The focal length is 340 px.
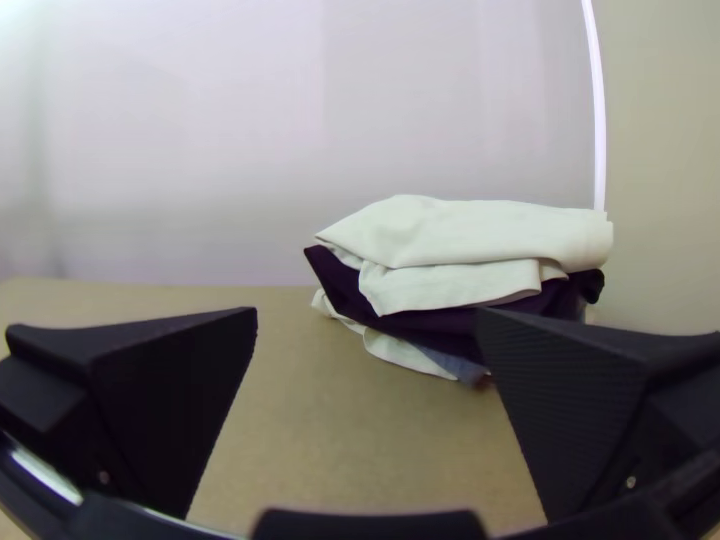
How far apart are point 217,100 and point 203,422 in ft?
2.103

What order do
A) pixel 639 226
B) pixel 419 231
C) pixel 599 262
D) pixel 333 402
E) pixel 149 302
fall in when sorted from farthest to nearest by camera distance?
pixel 639 226, pixel 149 302, pixel 419 231, pixel 333 402, pixel 599 262

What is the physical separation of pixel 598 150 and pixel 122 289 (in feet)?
3.338

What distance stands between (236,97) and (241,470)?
59.6 cm

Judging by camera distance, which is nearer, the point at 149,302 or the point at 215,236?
the point at 149,302

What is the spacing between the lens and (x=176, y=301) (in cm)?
51.0

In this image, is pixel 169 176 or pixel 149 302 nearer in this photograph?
pixel 149 302

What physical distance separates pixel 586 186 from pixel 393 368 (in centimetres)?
59.4

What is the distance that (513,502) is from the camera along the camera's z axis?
16.9 cm

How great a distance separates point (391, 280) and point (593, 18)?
74.1 centimetres

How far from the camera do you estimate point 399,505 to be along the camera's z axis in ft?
0.603

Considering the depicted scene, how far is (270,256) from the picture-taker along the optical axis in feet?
2.128

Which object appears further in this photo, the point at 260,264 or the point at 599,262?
the point at 260,264

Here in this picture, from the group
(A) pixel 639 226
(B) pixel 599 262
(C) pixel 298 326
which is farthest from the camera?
(A) pixel 639 226

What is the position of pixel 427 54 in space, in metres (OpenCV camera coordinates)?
(0.122, -0.390, 0.528)

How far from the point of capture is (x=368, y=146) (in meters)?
0.587

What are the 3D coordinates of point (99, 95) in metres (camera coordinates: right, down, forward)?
(-0.596, -0.366, 0.530)

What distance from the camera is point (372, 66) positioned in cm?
53.8

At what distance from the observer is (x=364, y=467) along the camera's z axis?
21.9 centimetres

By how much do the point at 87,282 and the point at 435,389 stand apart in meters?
0.721

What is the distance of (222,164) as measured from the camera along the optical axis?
0.595m

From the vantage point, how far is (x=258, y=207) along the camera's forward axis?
62.0 centimetres

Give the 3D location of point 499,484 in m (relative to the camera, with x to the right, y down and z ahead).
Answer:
(0.092, 0.150, 0.187)
